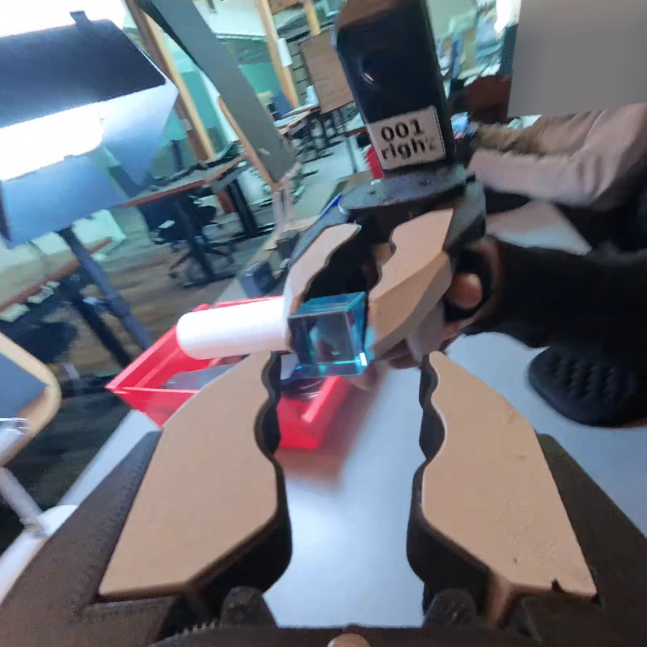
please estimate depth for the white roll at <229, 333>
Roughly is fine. Looks like 579 mm.
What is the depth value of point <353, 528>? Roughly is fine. Roughly 357 mm from the viewpoint.
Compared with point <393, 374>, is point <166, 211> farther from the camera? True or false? true
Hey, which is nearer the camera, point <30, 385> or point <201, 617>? Point <201, 617>, it seems.
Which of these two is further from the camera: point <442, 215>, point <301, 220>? Looks like point <301, 220>.
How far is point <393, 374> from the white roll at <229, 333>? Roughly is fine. About 234 mm.
